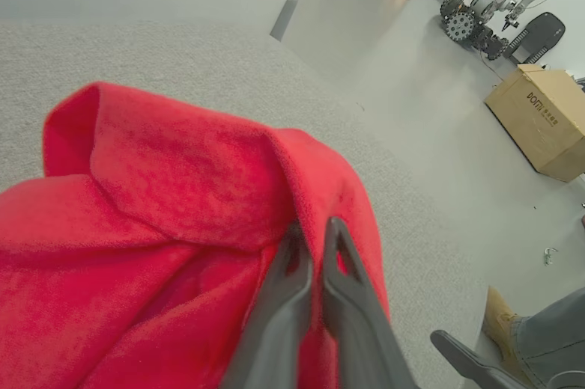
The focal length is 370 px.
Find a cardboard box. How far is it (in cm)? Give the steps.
Pixel: (544, 122)
Edges: (520, 151), (584, 93)
Apparent span = sqrt((584 - 520)^2 + (151 - 93)^2) = 86 px
True span: about 51.1 cm
Distance = focal length * true span / apparent span = 370 * 51.1 / 86 = 219.8 cm
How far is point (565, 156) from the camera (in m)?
2.000
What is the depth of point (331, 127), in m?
0.439
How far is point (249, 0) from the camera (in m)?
0.881
